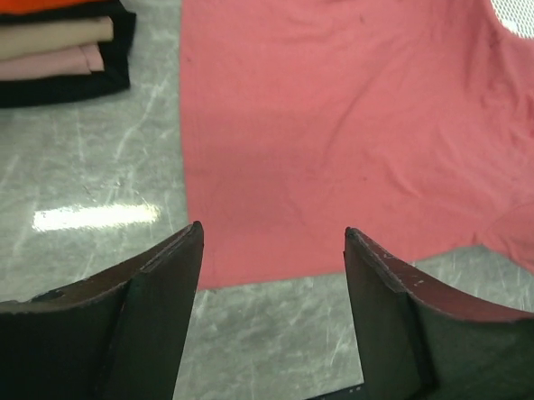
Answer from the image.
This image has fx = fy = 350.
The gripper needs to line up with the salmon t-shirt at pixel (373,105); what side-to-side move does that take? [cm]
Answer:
Looks like 13.5 centimetres to the right.
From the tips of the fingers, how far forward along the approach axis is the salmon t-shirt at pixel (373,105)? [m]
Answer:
Estimated 0.372 metres.
